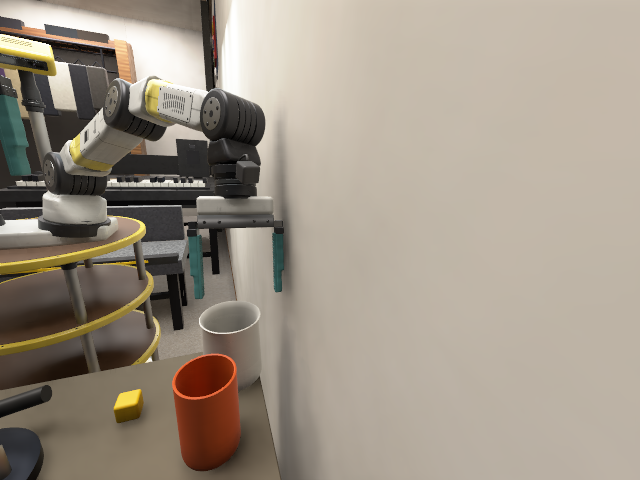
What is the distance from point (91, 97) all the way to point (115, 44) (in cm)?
79.6

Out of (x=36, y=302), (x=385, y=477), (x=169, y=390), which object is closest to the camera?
(x=385, y=477)

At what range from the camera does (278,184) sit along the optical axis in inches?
18.73

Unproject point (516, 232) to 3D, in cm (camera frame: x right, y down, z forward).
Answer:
(7.3, -0.3, 10.1)

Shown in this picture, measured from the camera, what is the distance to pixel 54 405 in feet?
1.361

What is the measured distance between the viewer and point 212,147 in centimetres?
40.2

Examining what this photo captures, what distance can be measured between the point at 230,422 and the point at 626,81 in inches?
16.89

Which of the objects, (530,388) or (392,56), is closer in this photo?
(530,388)

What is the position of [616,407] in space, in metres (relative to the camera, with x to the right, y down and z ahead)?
(0.085, 0.048, 0.078)

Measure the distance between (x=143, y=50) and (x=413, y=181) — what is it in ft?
18.553

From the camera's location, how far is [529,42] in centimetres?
9.3

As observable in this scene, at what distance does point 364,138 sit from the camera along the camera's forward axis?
19.8 cm

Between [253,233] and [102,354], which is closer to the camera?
[253,233]

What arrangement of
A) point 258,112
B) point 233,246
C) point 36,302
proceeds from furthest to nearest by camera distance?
1. point 233,246
2. point 36,302
3. point 258,112

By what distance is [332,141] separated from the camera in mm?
251

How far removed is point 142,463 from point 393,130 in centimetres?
47.7

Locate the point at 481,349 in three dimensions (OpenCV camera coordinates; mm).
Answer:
(70, 48, 118)

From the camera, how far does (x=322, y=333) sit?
31.0cm

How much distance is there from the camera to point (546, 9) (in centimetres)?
8.8

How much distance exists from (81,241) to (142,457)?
2.386 feet

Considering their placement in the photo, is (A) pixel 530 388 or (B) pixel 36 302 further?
(B) pixel 36 302

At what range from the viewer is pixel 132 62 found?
4007 mm

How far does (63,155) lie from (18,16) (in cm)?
519.0
